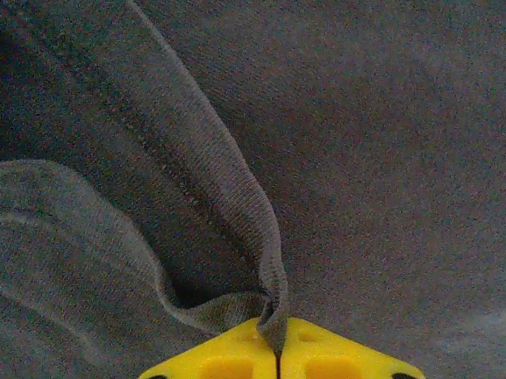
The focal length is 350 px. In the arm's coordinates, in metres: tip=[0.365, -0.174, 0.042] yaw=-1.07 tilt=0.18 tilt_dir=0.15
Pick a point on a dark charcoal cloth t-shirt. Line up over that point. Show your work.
Dark charcoal cloth t-shirt: at (395, 154)
Spot straight below the gripper: (274, 298)
Offset right in the image ≈ 0.035 m
Offset up in the image ≈ 0.046 m
Image right, in the arm's axes = (cos(yaw), sin(yaw)) = (cos(-1.07), sin(-1.07)) = (0.480, -0.877)
Image up, in the arm's axes = (-sin(yaw), cos(yaw)) = (0.877, 0.480)
Move = offset right × image right + offset up × image up = 0.035 × (0.480, -0.877) + 0.046 × (0.877, 0.480) = (0.057, -0.009) m
Goal = tip + move = (0.365, -0.174) + (0.057, -0.009) = (0.422, -0.183) m
Length of the move = √(0.057² + (-0.009)²) = 0.058 m
Lined up before moving (within 0.02 m)? 0.058 ≥ 0.02, so no
